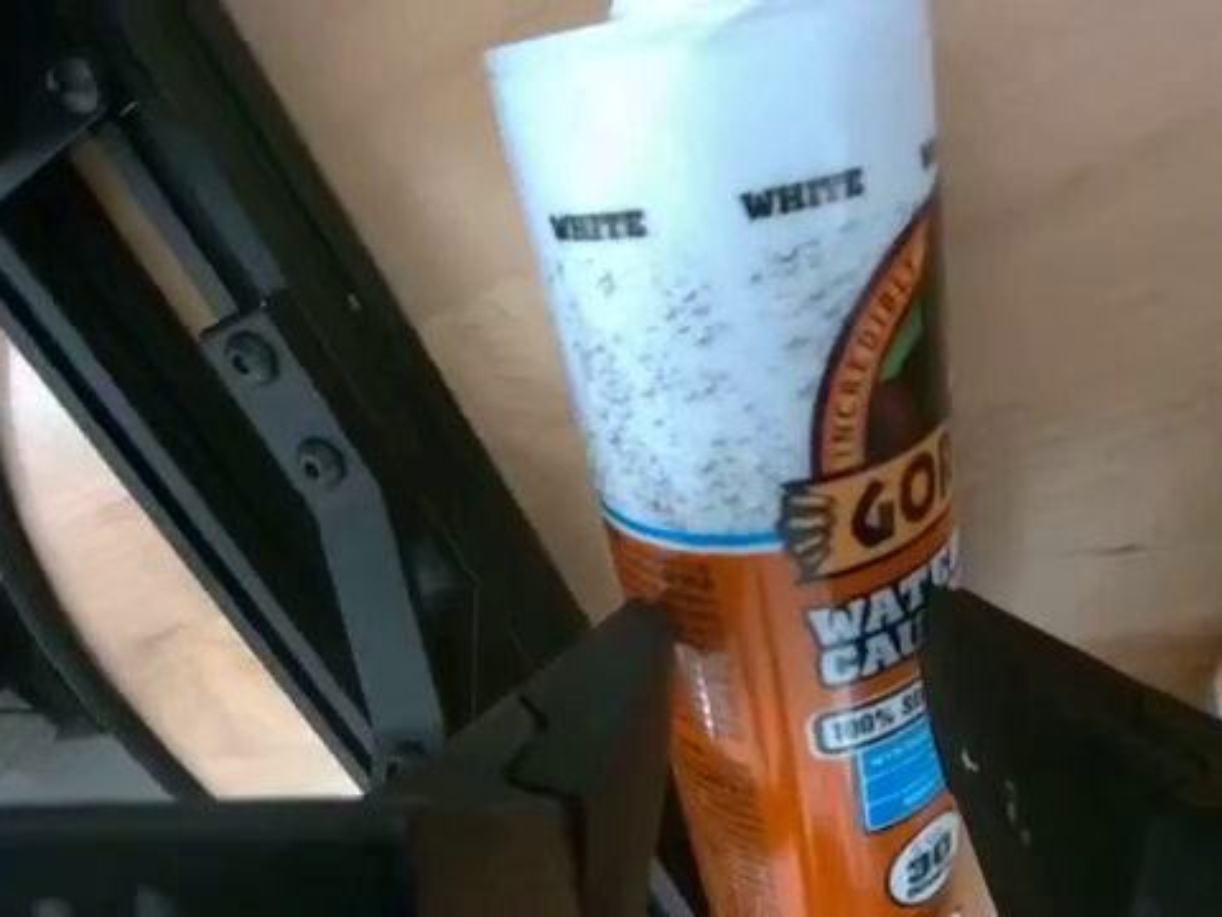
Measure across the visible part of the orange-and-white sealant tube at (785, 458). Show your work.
Actual size ≈ 4.9 cm
Edge pixels: (590, 468), (949, 450)
Size in the image = sqrt((949 - 590)^2 + (468 - 450)^2) = 359 px
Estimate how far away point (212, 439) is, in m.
0.166
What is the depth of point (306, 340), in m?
0.142
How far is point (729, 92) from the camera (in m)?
0.083
